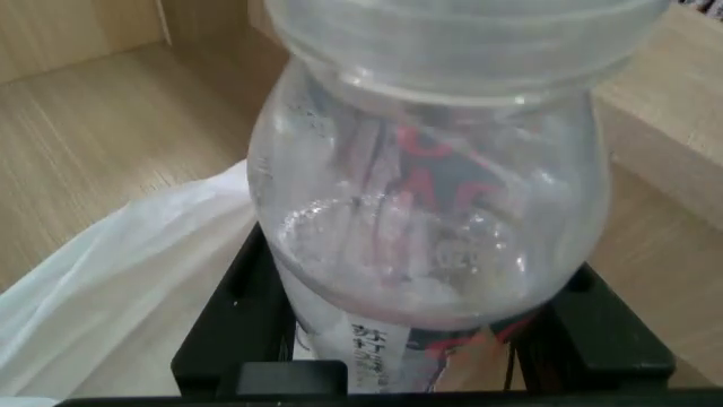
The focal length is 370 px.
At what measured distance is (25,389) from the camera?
0.24 m

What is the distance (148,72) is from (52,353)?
1.236 ft

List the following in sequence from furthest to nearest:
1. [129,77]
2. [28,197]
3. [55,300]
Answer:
[129,77] > [28,197] > [55,300]

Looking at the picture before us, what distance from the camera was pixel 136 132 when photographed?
0.43m

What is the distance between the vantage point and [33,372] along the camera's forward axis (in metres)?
0.25

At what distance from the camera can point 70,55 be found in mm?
484

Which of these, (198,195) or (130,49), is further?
(130,49)

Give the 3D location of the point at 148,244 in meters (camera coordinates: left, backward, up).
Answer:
(0.170, -0.293, -0.034)

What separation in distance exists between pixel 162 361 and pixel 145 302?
0.05 meters

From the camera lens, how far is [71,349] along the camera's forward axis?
262mm

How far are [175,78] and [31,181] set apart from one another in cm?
21.4

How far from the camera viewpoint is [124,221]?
0.27 meters

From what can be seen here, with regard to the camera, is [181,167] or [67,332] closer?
[67,332]

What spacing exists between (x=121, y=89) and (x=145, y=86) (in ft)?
0.09

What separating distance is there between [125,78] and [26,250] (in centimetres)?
25.9

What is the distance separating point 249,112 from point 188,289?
25.8 cm

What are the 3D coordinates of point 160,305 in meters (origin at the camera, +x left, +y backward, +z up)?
(0.165, -0.303, -0.086)

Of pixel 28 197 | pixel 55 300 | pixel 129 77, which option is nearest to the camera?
pixel 55 300

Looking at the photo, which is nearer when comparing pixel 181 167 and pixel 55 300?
pixel 55 300

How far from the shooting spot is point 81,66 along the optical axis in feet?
1.57

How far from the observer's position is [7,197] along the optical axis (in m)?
0.35

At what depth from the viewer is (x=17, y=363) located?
243mm

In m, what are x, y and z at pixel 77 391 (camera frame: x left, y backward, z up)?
(0.201, -0.258, -0.135)
